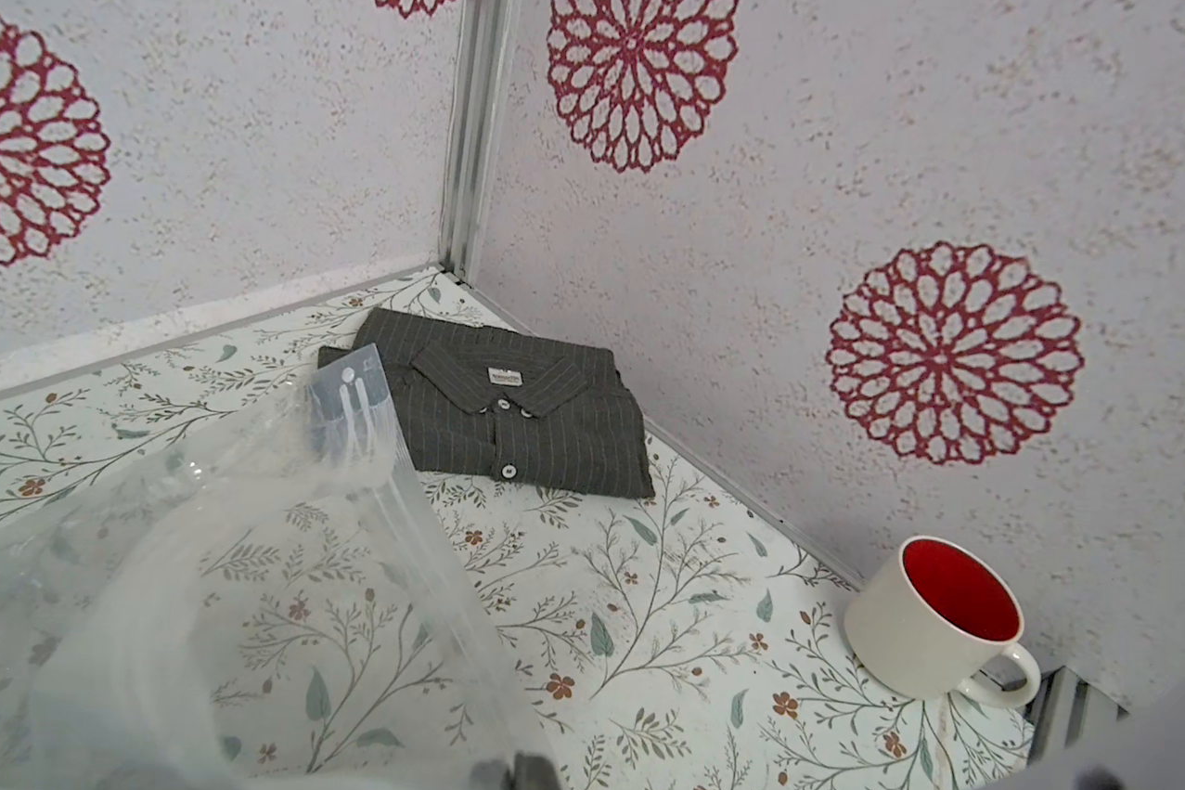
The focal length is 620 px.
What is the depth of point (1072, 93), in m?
0.389
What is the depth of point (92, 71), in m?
0.457
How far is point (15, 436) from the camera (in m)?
0.465
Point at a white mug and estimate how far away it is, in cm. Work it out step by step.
Position in the image: (943, 622)
Edge pixels: (899, 694), (1004, 582)
Apparent size = √((1004 − 899)² + (694 − 582)²) = 154 px
Real size ≈ 10.6 cm
Distance = focal length × real size ÷ apparent size = 620 × 10.6 ÷ 154 = 42.7 cm
